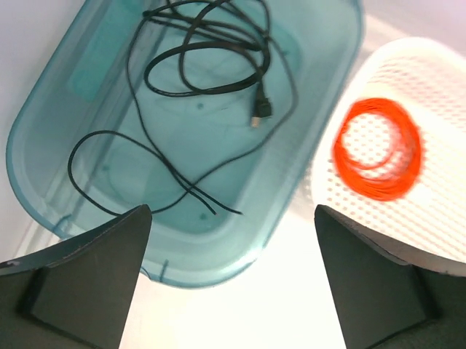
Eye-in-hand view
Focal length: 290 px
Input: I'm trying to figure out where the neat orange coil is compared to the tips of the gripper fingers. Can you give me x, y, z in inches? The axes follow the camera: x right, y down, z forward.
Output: [7.9, -0.3, 8.6]
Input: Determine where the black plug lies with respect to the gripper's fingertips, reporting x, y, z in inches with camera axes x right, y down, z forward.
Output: [1.4, -4.1, 7.6]
